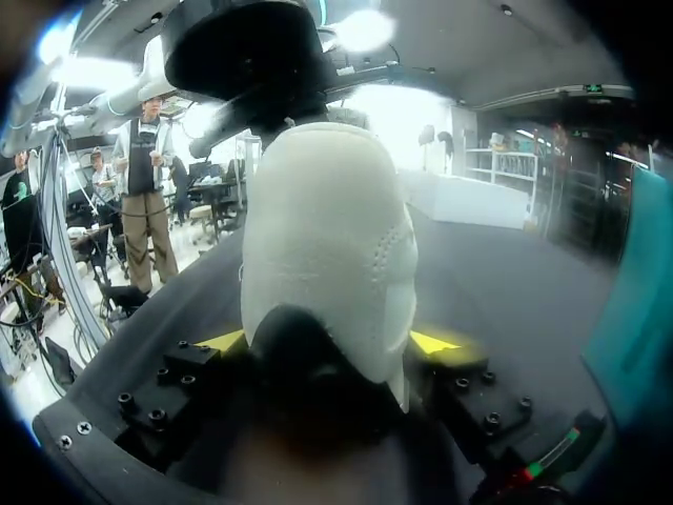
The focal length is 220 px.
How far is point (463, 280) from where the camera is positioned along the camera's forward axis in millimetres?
207

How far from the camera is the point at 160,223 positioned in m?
1.38

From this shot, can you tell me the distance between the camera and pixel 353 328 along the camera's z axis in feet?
0.21

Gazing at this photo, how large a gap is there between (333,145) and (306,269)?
0.128 feet

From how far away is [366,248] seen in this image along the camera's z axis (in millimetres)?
64

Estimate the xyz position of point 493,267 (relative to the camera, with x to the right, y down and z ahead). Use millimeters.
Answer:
(212, 16, 230)

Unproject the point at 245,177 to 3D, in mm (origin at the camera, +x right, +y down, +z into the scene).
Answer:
(-846, -780, 2021)

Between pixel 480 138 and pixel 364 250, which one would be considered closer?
pixel 364 250

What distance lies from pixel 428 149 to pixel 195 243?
4.84 m

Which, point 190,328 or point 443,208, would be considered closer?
point 190,328

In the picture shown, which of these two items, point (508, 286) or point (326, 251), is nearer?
point (326, 251)

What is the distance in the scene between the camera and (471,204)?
16.40 inches

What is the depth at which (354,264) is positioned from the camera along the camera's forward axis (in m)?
0.06

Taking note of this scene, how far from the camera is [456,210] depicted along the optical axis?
0.43 meters

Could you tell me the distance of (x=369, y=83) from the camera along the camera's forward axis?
10.3cm

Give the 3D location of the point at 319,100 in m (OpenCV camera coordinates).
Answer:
(-0.006, -0.089, 0.105)

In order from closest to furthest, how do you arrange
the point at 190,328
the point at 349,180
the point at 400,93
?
the point at 349,180 → the point at 190,328 → the point at 400,93

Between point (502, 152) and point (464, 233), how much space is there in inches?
160.10

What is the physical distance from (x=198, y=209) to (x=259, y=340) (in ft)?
9.73

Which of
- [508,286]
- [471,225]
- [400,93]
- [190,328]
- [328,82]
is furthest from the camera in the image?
[400,93]

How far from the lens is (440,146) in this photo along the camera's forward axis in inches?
163.83

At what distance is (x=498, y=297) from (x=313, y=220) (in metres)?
0.21

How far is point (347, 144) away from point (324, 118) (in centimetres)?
7.5
